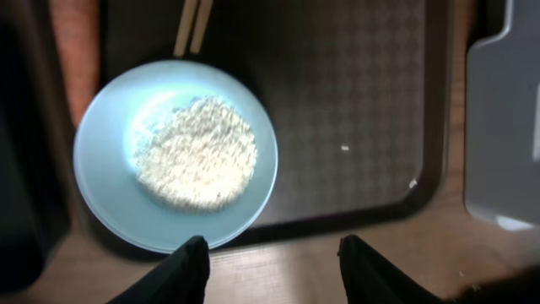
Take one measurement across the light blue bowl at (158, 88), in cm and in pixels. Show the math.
True span ~ 11.9 cm
Edge pixels: (74, 167), (276, 144)
Span in pixels = sqrt((276 - 74)**2 + (167 - 144)**2) = 203 px
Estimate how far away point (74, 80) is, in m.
0.174
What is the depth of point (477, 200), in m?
0.255
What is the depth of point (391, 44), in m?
0.225
